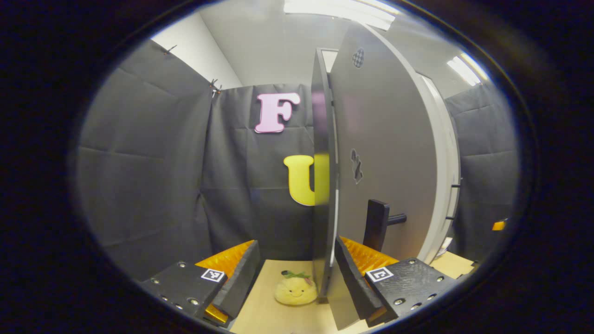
- Okay, how far behind point (184, 181) does point (265, 264) sit, in millimeters? No need to be exact.
- 159 mm.
- Does point (218, 151) fall at a range of less than 2000 mm from the camera? Write 1 for yes and 0 for no.
- 1
- Need depth of point (205, 157) from the camera. Give it in millimeters. No need to be exact.
- 850 mm.
- How far is point (246, 99) from me, looking through this camera, in millimeters? No need to be exact.
- 934 mm.
- How far back from the lens is point (244, 142), in millimeters? No need to be exact.
- 897 mm.
- Would you say point (221, 137) sits under 600 mm away from the camera? Write 1 for yes and 0 for no.
- 0
